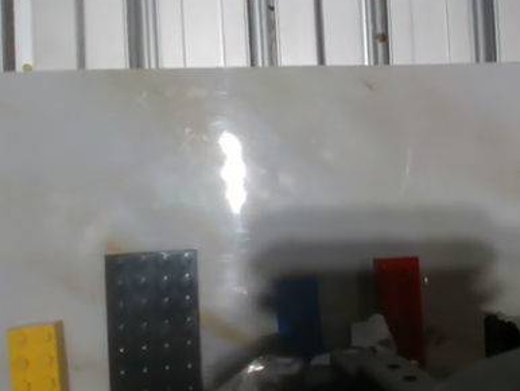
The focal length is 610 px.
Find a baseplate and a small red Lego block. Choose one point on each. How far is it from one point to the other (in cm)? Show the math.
Baseplate: at (151, 279), depth ~ 22.4 cm
Small red Lego block: at (396, 271), depth ~ 23.4 cm
Offset across the image ~ 9.1 cm
Depth offset = 23.4 - 22.4 = 1.0 cm
Straight-line distance = sqrt(offset across the image**2 + depth offset**2) = sqrt(9.1**2 + 1.0**2) = 9.2 cm
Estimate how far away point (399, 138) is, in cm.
24.3
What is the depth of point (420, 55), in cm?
24.8
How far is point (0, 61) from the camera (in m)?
0.226
